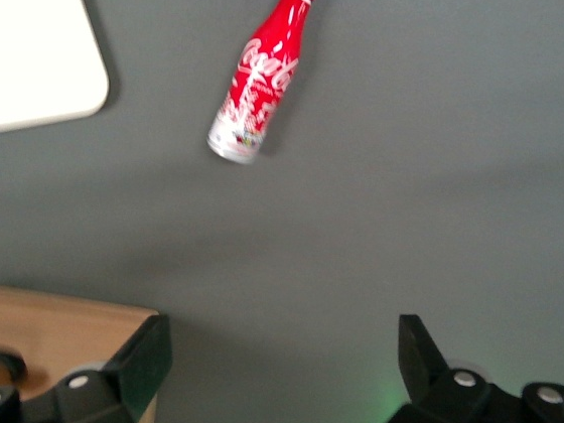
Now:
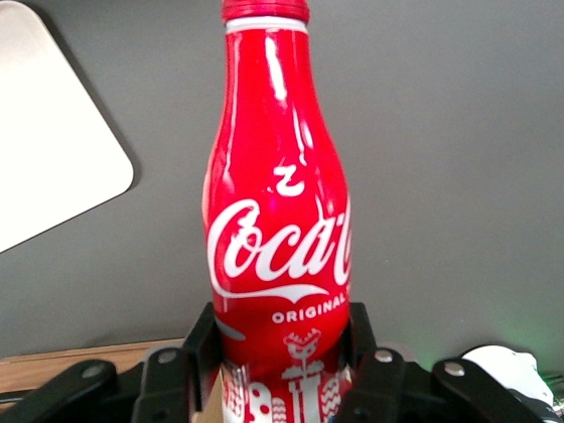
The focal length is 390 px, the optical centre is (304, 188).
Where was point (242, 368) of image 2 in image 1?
moved
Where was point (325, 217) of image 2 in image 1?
moved
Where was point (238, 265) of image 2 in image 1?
moved
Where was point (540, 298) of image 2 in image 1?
[543, 369]
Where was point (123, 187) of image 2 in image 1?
[94, 108]
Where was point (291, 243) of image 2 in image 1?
moved
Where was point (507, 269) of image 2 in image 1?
[519, 329]
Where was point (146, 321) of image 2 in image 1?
[84, 279]
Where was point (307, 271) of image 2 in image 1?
moved
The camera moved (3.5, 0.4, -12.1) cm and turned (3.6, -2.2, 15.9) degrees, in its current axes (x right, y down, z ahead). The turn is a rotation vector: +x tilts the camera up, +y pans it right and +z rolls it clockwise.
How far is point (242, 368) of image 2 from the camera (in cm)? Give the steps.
In image 1: it moved, so can't triangulate
Depth by eye: about 12.2 cm
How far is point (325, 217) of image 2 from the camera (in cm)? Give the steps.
In image 1: it moved, so can't triangulate
Depth by eye: about 11.3 cm
